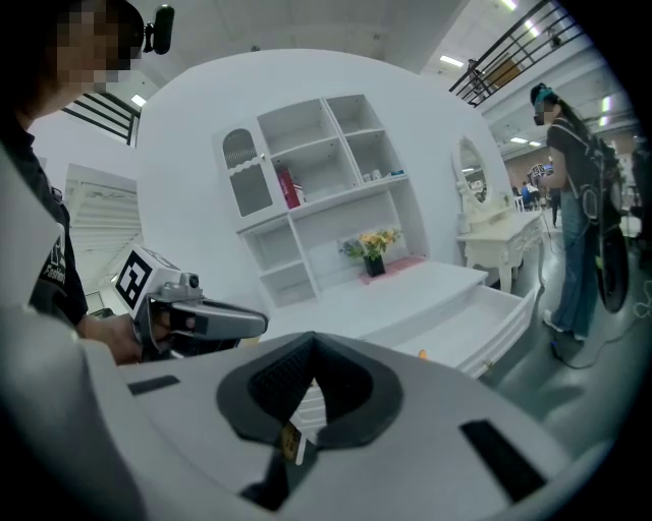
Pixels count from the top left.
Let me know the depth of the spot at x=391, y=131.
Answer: 920 mm.
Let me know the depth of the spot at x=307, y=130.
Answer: 895 mm.
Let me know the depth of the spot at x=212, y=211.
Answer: 967 mm.
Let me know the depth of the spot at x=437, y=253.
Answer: 1059 mm.
